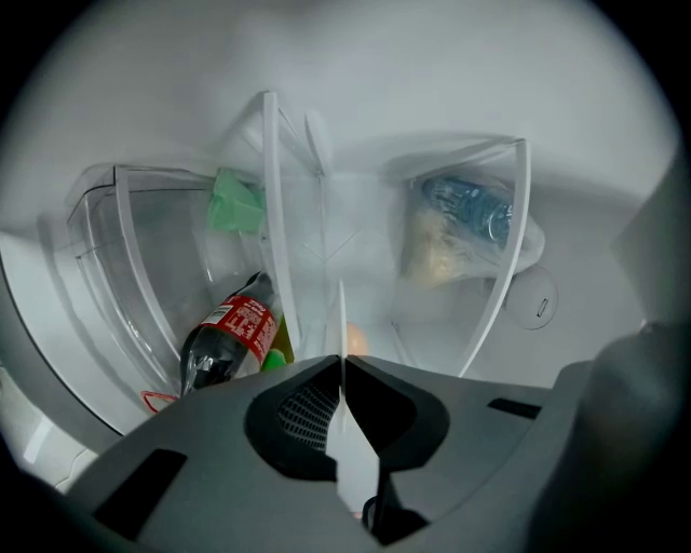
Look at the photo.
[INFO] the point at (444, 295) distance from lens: 43 cm
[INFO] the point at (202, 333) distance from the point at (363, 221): 36 cm
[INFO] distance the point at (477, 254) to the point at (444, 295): 22 cm
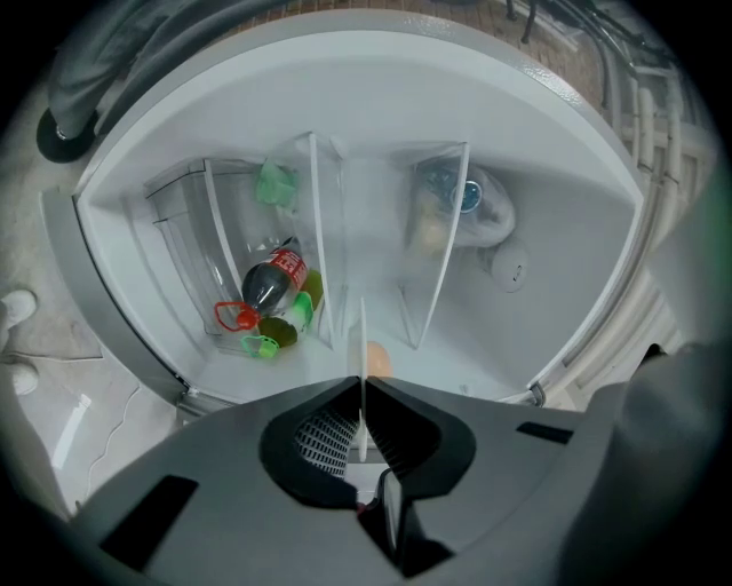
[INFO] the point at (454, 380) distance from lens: 32 cm
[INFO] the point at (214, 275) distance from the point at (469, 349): 58 cm
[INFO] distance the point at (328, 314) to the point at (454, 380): 30 cm
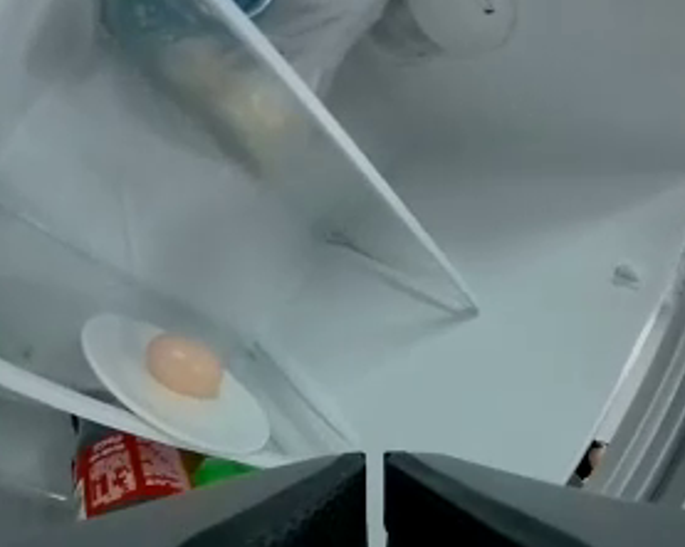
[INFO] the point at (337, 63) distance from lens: 34 cm
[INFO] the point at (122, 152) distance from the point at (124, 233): 9 cm
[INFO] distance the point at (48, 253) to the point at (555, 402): 51 cm
